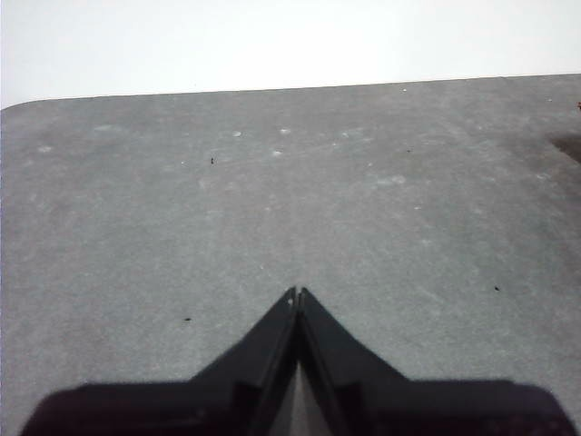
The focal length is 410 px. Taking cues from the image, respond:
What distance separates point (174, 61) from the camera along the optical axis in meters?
0.670

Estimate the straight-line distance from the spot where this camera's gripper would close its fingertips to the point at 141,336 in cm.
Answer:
17.2

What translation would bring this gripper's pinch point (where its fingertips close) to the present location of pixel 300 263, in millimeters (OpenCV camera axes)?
(2, 9, 191)

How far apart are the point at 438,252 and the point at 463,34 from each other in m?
0.527

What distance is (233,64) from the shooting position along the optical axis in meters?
0.684

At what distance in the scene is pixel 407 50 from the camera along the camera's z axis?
0.704m

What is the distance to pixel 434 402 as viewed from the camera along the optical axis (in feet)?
0.176

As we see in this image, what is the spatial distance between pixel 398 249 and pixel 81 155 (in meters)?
0.390

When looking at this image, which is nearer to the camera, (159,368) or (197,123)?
(159,368)

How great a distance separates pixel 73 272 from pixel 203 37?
18.62 inches

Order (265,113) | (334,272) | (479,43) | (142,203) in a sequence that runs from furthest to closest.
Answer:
(479,43) → (265,113) → (142,203) → (334,272)

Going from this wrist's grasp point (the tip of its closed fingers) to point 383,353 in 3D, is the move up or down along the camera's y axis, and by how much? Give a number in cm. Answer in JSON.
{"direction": "down", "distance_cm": 5.6}

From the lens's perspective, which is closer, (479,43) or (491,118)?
(491,118)

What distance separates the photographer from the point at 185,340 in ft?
0.859

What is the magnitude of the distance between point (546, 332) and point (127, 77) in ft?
2.203

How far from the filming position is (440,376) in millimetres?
238

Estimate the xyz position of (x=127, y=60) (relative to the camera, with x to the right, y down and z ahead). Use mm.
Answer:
(-271, -253, 662)

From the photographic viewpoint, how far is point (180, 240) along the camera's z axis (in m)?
0.351

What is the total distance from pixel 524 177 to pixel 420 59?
1.194 feet

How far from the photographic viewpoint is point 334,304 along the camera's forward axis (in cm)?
28.6

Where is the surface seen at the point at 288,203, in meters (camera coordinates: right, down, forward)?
(-0.009, -0.014, 0.399)

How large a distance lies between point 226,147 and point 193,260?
8.73 inches

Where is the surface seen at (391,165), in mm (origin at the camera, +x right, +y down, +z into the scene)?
(107, -60, 466)

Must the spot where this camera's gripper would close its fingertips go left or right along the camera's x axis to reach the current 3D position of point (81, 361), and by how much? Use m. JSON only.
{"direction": "left", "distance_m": 0.130}

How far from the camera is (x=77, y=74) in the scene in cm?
66.4

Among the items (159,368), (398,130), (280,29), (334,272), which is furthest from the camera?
(280,29)

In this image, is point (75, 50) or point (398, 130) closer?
point (398, 130)
